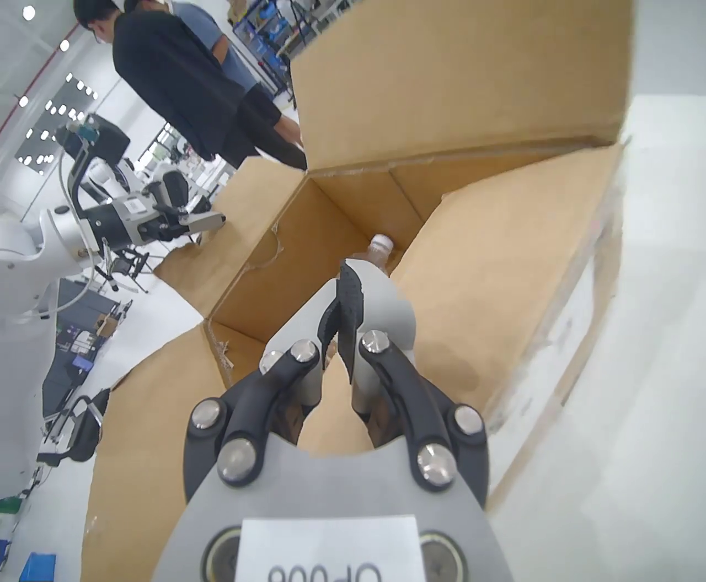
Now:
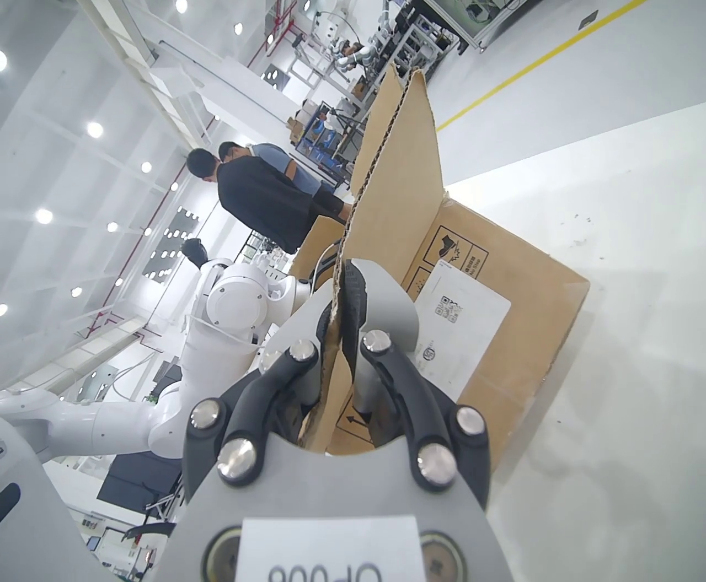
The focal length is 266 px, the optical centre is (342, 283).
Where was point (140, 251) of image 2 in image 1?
[13, 126]
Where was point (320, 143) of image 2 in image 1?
[265, 32]
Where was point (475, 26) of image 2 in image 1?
out of view
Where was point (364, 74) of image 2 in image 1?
out of view
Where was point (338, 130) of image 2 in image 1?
[289, 21]
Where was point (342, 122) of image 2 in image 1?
[297, 13]
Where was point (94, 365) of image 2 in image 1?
out of view
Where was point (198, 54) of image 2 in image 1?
out of view
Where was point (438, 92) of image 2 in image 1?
hidden
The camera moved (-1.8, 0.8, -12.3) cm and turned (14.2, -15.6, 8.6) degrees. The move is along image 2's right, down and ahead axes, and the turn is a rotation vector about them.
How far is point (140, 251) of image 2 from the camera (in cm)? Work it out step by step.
Match in image 1: (13, 126)
Lens distortion: too large to triangulate
Depth ~ 611.2 cm
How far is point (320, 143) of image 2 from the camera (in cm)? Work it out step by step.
Match in image 1: (265, 32)
Lens distortion: too large to triangulate
Depth ~ 456.9 cm
